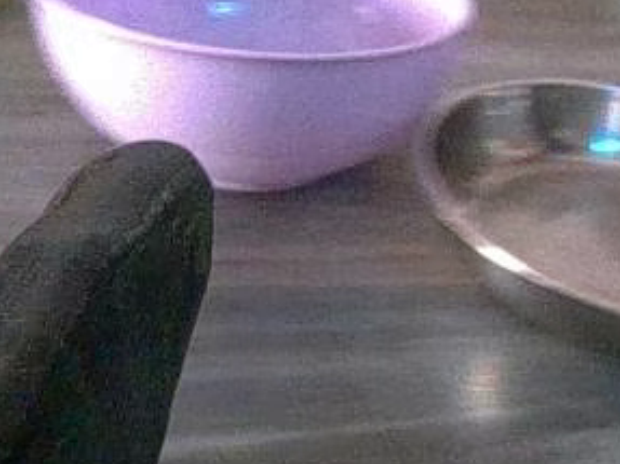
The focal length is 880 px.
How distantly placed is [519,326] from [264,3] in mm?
168

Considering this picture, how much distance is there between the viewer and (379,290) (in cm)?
25.4

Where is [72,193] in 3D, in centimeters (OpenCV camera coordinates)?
(-2.2, -0.4, 8.8)

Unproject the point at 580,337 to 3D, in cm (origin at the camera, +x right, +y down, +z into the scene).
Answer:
(7.2, 2.8, 23.1)

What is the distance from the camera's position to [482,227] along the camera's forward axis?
0.272m

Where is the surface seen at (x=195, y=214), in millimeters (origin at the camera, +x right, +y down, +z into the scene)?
(-12, -2, 99)

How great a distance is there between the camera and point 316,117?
25.0cm

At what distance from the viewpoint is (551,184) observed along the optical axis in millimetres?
298

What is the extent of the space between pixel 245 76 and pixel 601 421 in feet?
0.416

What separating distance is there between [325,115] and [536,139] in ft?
0.315

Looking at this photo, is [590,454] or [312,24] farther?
[312,24]

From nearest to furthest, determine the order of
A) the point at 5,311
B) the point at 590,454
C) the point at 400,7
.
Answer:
the point at 5,311, the point at 590,454, the point at 400,7

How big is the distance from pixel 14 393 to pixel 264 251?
0.666 ft

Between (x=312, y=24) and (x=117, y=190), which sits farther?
(x=312, y=24)

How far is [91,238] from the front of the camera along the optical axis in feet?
0.260

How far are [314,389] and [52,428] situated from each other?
0.513 ft

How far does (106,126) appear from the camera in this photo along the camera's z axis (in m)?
0.270

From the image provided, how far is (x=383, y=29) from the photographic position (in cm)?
32.4

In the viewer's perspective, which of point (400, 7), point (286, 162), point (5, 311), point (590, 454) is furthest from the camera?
point (400, 7)

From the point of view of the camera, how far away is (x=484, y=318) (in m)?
0.246

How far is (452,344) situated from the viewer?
0.237 meters

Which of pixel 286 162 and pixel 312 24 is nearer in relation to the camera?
pixel 286 162
